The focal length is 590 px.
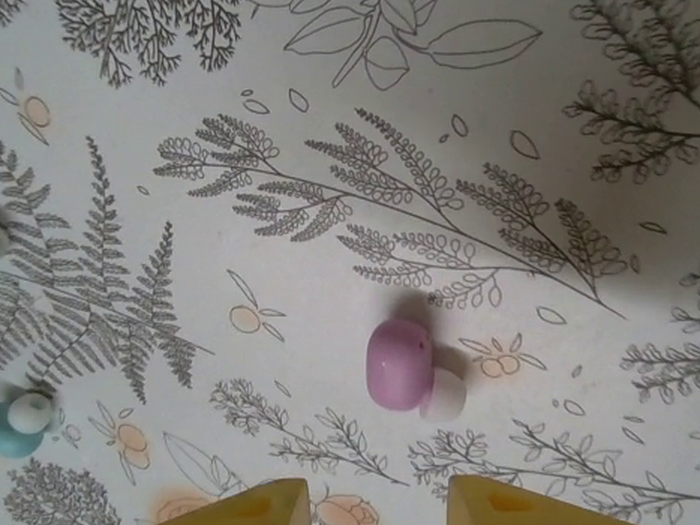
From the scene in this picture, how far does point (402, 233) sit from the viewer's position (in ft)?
0.42

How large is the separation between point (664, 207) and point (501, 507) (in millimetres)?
66

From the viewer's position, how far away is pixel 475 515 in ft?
0.24

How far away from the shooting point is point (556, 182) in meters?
0.11

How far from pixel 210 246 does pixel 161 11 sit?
0.177 feet

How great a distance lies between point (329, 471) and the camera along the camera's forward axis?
0.16m

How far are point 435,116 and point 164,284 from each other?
8.5cm

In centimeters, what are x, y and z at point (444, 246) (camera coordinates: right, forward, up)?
(2.0, 12.6, 0.3)

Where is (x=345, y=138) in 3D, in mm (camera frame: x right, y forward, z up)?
(-1, 125, 26)

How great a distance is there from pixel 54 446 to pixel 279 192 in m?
0.13

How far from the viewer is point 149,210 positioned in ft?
0.49

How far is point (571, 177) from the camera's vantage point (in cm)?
11.2

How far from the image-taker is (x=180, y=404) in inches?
6.78

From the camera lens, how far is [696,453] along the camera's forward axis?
12.4cm

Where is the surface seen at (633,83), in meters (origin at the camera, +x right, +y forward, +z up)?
(0.050, 0.103, 0.032)

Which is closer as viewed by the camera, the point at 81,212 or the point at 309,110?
the point at 309,110

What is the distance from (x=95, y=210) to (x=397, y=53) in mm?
90

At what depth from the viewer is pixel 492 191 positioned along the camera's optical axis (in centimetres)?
11.8

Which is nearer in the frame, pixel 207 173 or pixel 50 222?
pixel 207 173

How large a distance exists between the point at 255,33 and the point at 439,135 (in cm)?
4.4
